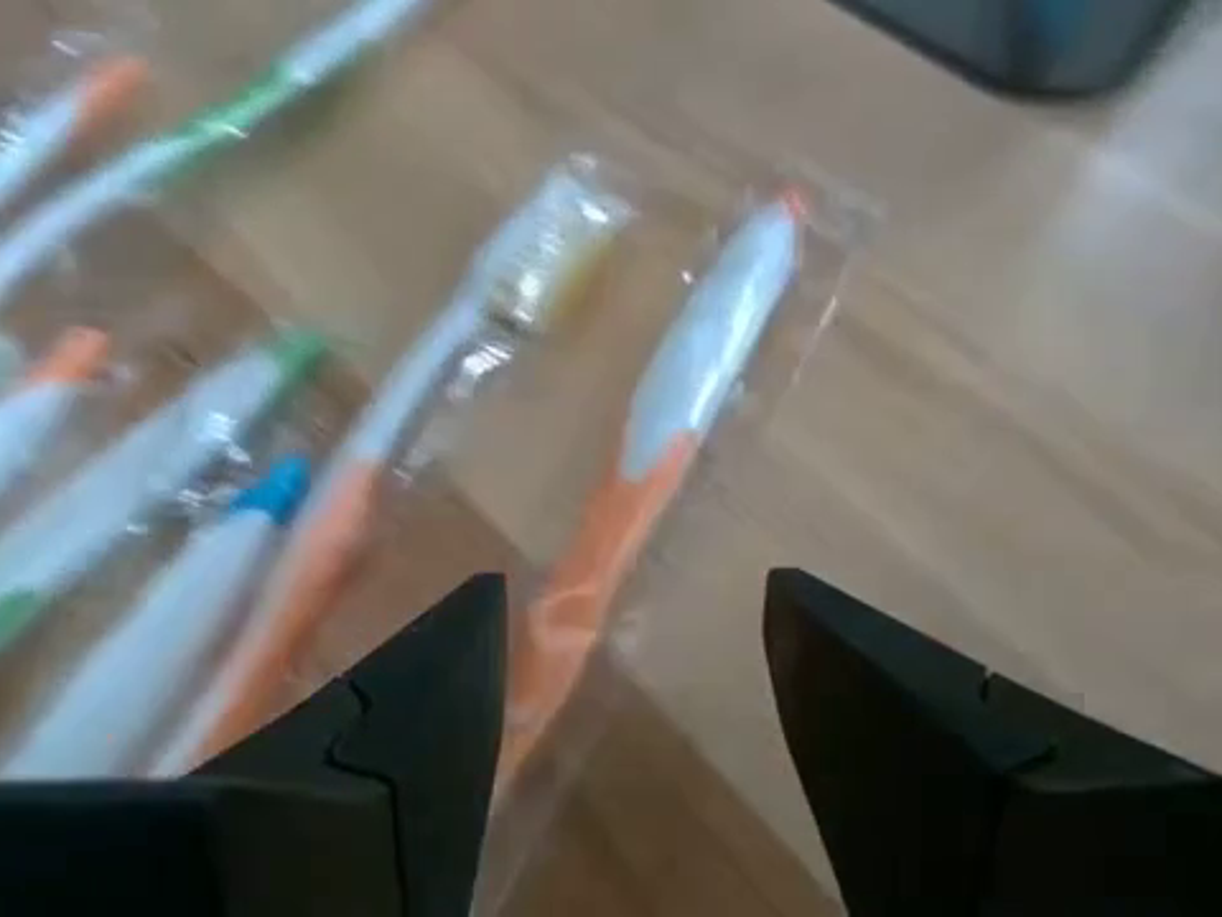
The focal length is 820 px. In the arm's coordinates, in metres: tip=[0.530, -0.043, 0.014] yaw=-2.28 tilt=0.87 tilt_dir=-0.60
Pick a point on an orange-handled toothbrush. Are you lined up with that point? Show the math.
Orange-handled toothbrush: at (619, 513)
Spot straight below the gripper: (651, 632)
Offset right in the picture ≈ -0.003 m
Offset up in the picture ≈ 0.019 m
Picture right, in the arm's axes = (cos(yaw), sin(yaw)) = (cos(-2.28), sin(-2.28)) = (-0.651, -0.759)
Picture up, in the arm's axes = (-sin(yaw), cos(yaw)) = (0.759, -0.651)
Move = offset right × picture right + offset up × picture up = -0.003 × (-0.651, -0.759) + 0.019 × (0.759, -0.651) = (0.016, -0.010) m
New position = tip + move = (0.530, -0.043) + (0.016, -0.010) = (0.546, -0.053) m
Distance to move = √(0.016² + (-0.010)²) = 0.019 m
Lined up (within 0.02 m)? 0.019 < 0.02, so yes
